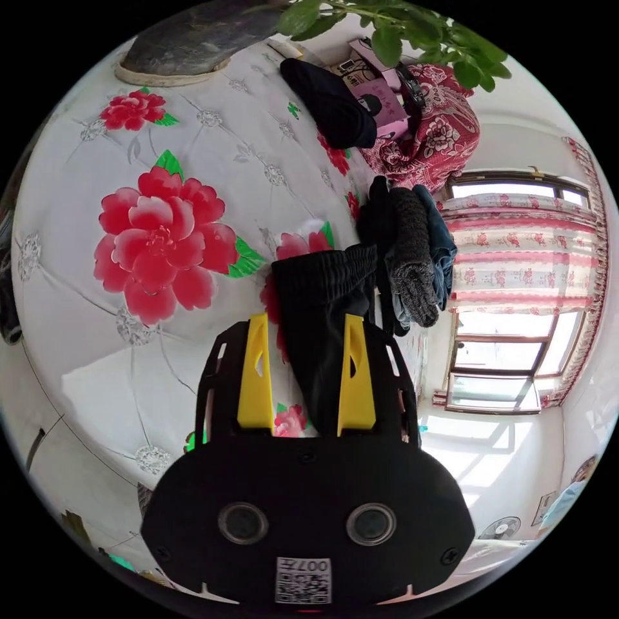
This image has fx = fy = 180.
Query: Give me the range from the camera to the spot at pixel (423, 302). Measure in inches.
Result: Approximately 19.7 in.
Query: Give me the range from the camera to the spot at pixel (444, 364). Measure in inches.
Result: Approximately 81.1 in.
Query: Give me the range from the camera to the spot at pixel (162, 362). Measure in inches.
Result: Approximately 4.7 in.
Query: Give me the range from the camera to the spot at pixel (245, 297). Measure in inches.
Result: Approximately 7.6 in.
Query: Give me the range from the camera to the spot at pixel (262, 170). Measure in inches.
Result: Approximately 7.8 in.
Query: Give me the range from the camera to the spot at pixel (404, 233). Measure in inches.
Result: Approximately 14.9 in.
